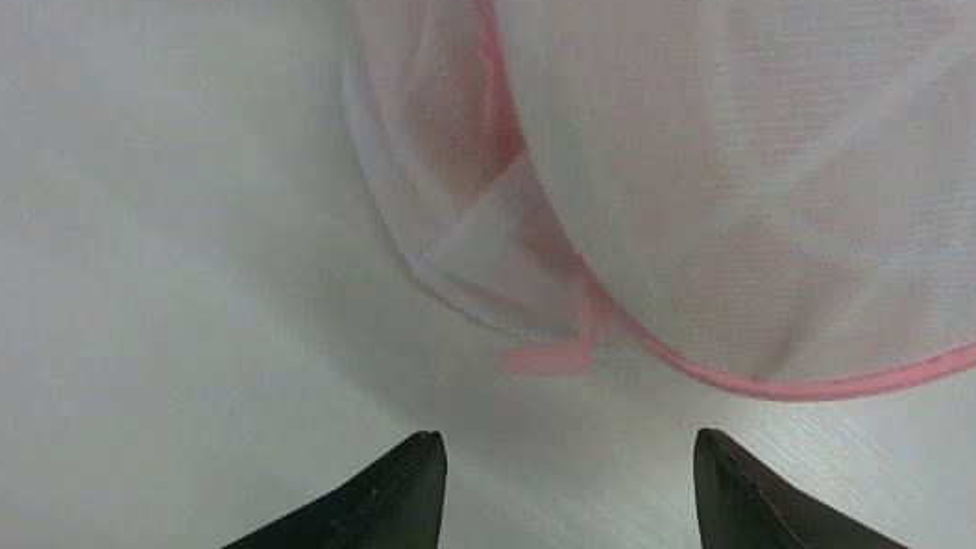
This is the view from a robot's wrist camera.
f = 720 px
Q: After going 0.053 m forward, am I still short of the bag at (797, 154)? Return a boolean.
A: False
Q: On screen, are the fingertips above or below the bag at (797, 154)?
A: Below.
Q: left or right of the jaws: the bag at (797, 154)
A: Right.
